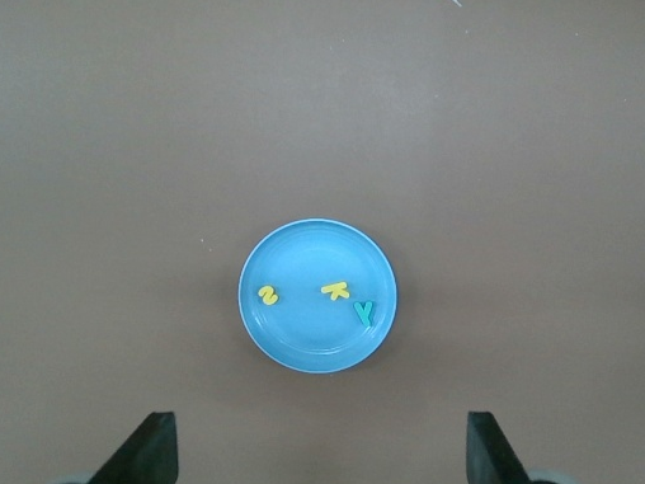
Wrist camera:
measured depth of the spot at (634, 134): 58.8 centimeters
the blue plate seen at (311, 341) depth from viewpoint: 64.8 centimeters
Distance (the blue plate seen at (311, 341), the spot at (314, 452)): 16.2 centimeters
